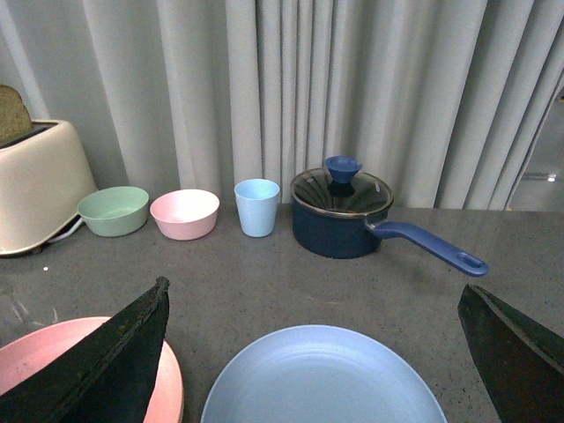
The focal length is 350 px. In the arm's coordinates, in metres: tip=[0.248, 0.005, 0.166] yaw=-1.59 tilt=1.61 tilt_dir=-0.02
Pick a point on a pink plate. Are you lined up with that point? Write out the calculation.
Pink plate: at (30, 352)
Where the gripper would land if it went straight down: below the picture
Gap right in the picture ≈ -0.278 m
Gap up in the picture ≈ 0.178 m
Picture right, in the arm's axes = (cos(yaw), sin(yaw)) = (cos(-1.59), sin(-1.59)) = (-0.019, -1.000)
Picture up, in the arm's axes = (-sin(yaw), cos(yaw)) = (1.000, -0.019)
Move = gap right · picture right + gap up · picture up = -0.278 · (-0.019, -1.000) + 0.178 · (1.000, -0.019) = (0.183, 0.275) m
New position = tip + move = (0.248, 0.005) + (0.183, 0.275) = (0.431, 0.280) m
Length of the move = √(0.183² + 0.275²) = 0.330 m
Lined up (within 0.02 m)? 0.330 ≥ 0.02, so no
